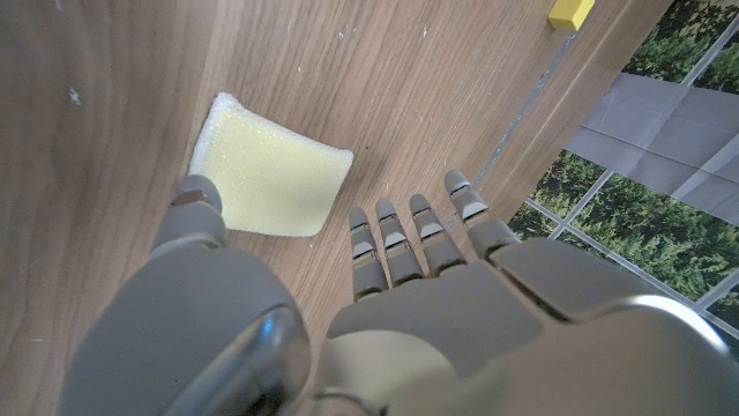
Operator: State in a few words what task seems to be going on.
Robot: Reaching to pick up a soft pad
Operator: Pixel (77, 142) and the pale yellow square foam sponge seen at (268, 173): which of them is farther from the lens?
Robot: pale yellow square foam sponge seen at (268, 173)
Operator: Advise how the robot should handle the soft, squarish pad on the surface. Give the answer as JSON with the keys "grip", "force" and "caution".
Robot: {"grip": "pinch opposite edges between thumb and fingers", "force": "light", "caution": "it looks soft and may squash or bend, so close the fingers slowly"}
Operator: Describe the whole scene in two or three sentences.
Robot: A grey robotic hand with its fingers spread reaches over a brown wood-grain surface, where a pale yellow, squarish soft pad with white edges lies. A small bright yellow object sits near the top edge of the view. On the right, beyond the edge of the surface, are panels showing green foliage with pale grid lines and a grey band.
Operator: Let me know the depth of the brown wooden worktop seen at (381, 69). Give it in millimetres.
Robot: 194
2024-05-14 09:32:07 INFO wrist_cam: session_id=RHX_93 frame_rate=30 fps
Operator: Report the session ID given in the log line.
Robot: RHX_93
